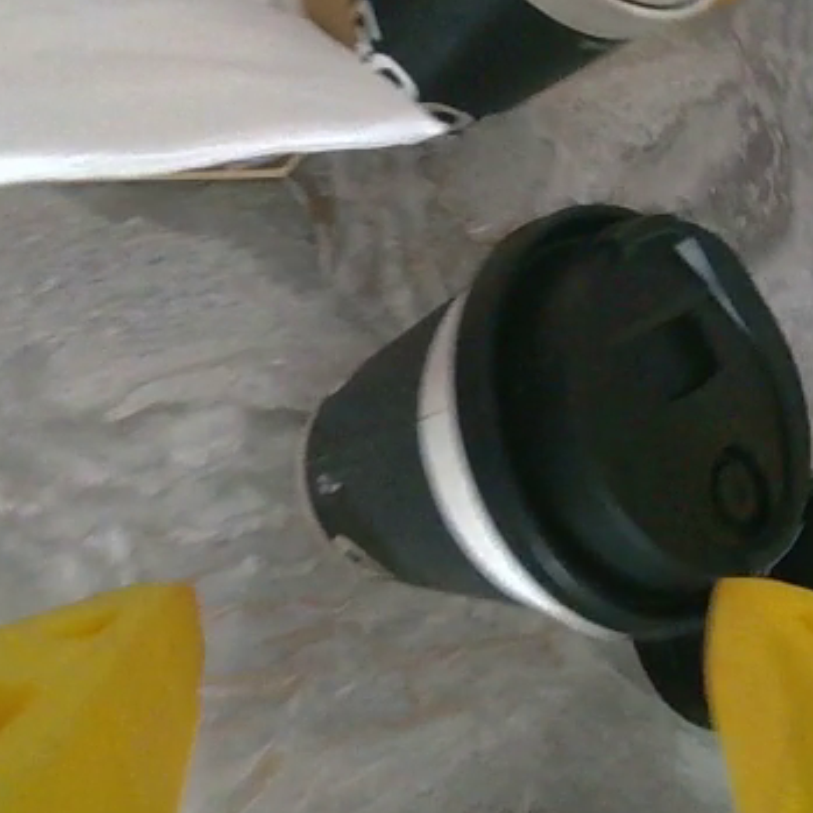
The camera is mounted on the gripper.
Sideways distance, fingertips to the coffee? Answer in millimetres.
right: 25 mm
How far must I push the gripper forward so the fingertips line up with the coffee? Answer in millimetres.
71 mm
